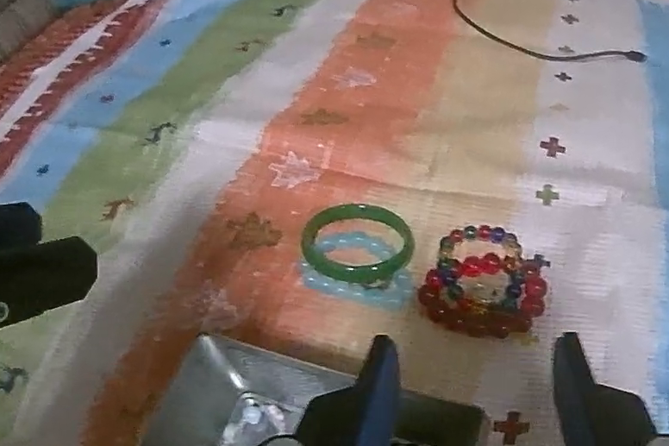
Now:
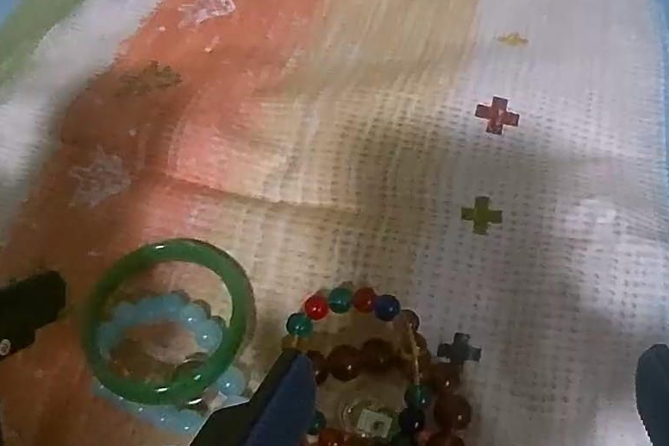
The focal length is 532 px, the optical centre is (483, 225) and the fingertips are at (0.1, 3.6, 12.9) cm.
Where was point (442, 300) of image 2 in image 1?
[527, 238]
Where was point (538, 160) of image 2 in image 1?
[578, 171]
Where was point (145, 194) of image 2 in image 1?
[330, 181]
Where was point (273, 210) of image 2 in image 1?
[423, 193]
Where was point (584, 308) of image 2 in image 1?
[608, 238]
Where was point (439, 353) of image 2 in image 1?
[527, 260]
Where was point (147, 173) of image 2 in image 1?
[331, 171]
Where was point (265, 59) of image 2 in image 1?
[403, 112]
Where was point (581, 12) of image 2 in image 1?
[602, 92]
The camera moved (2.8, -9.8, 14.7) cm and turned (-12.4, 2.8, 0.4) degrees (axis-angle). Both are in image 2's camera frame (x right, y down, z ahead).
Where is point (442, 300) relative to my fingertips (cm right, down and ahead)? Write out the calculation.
Same point in image 1: (527, 238)
Lens distortion: small
Without the rotation = (527, 238) rotated by (12.4, -2.8, -0.4) degrees = (501, 121)
Shift in y = 121 - 300 = -179 px
Pixels from centre = 121 - 225 = -104 px
Depth = (focal length * move down - pixels from centre * move ahead) / shift = (532 * (-9.8) - (-104) * 14.7) / (-179) = (-5213.6 - (-1528.8)) / (-179) = -3684.8 / (-179) = 20.6 cm
Right of the camera = (x - centre x) * depth / focal length = (442 - 483) * 20.6 / 532 = -1.6 cm
Down from the camera = (y - centre y) * depth / focal length = (300 - 225) * 20.6 / 532 = 2.9 cm
From the fingertips = (right, down, depth) - fingertips = (-1.6, 2.9, 20.6) - (0.1, 3.6, 12.9) = (-1.7, -0.7, 7.7) cm
Between the fingers? no
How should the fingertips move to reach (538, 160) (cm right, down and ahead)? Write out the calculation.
Same point in image 1: (578, 171)
Lens distortion: small
Without the rotation = (578, 171) rotated by (12.4, -2.8, -0.4) degrees = (554, 50)
Shift in y = 50 - 160 = -110 px
Pixels from centre = 50 - 225 = -175 px
Depth = (focal length * move down - pixels from centre * move ahead) / shift = (532 * (-9.8) - (-175) * 14.7) / (-110) = (-5213.6 - (-2572.5)) / (-110) = -2641.1 / (-110) = 24.0 cm
Right of the camera = (x - centre x) * depth / focal length = (538 - 483) * 24.0 / 532 = 2.5 cm
Down from the camera = (y - centre y) * depth / focal length = (160 - 225) * 24.0 / 532 = -2.9 cm
From the fingertips = (right, down, depth) - fingertips = (2.5, -2.9, 24.0) - (0.1, 3.6, 12.9) = (2.4, -6.5, 11.1) cm
Between the fingers? no
